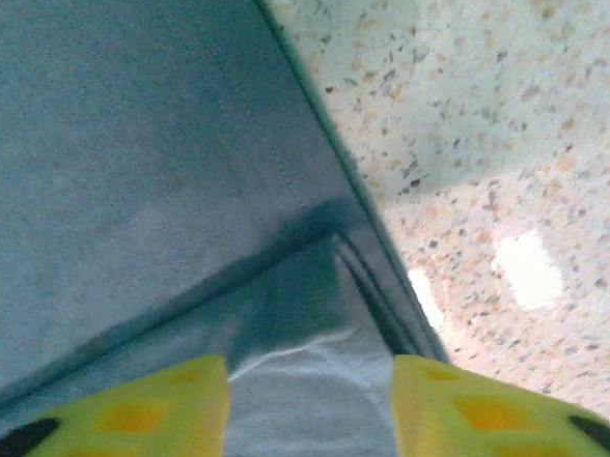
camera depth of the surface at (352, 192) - 11.7 centimetres.
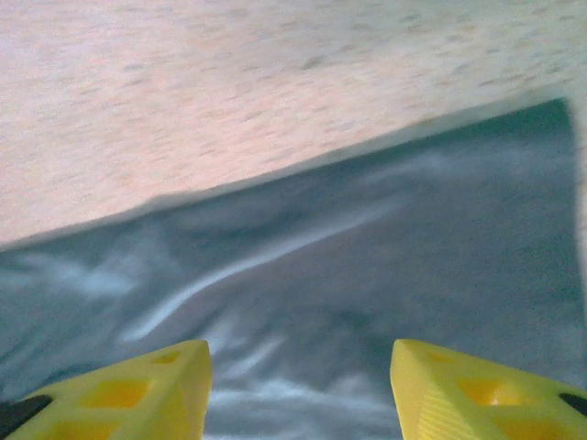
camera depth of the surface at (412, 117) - 15.9 centimetres.
